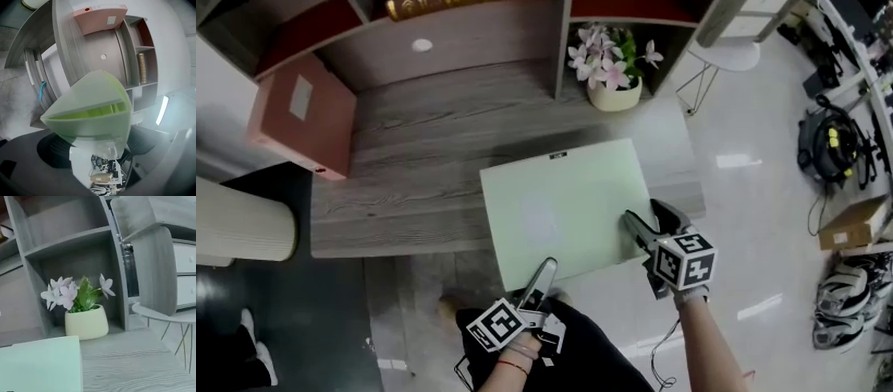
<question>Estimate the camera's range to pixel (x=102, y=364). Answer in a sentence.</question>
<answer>The range from the camera to pixel (x=102, y=364) is 20.9 centimeters.</answer>
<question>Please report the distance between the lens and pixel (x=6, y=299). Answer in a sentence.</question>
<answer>The range from the camera to pixel (x=6, y=299) is 45.6 centimeters.</answer>
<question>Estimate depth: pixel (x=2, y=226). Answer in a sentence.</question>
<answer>The camera sees pixel (x=2, y=226) at a depth of 29.1 centimeters.</answer>
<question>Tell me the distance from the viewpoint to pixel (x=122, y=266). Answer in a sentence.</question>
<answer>The camera's distance to pixel (x=122, y=266) comes out to 34.1 centimeters.</answer>
